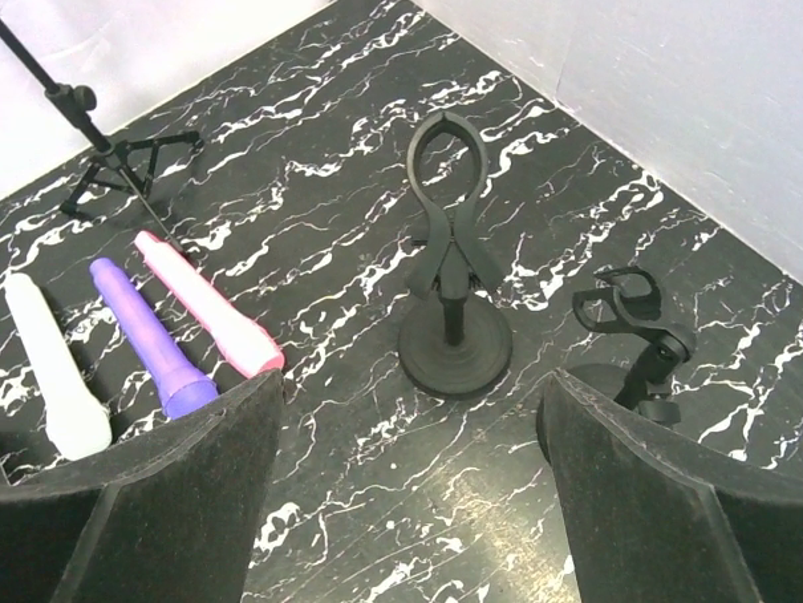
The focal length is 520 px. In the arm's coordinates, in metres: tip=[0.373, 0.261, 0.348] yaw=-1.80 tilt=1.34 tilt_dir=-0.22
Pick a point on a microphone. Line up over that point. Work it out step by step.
Microphone: at (76, 415)
Going straight down, the gripper lands at: (444, 515)
Error right in the image ≈ -0.327 m
Error up in the image ≈ 0.083 m
Image right, in the arm's axes = (cos(yaw), sin(yaw)) = (cos(-1.80), sin(-1.80)) = (-0.227, -0.974)
Image up, in the arm's axes = (-sin(yaw), cos(yaw)) = (0.974, -0.227)
Move = error right × image right + error up × image up = -0.327 × (-0.227, -0.974) + 0.083 × (0.974, -0.227) = (0.155, 0.300) m
New position = tip + move = (0.373, 0.261) + (0.155, 0.300) = (0.528, 0.561) m
Length of the move = √(0.155² + 0.300²) = 0.338 m
Lined up before moving (within 0.02 m)? 0.338 ≥ 0.02, so no
